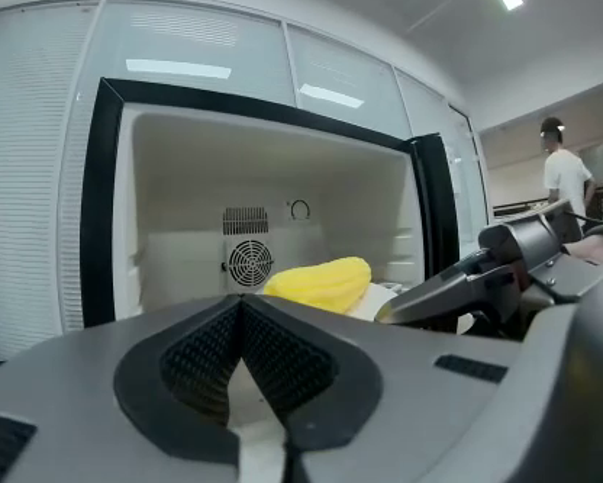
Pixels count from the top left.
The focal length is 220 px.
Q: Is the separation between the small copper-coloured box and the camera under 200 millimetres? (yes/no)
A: no small copper-coloured box visible
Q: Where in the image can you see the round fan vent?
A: <248, 260>
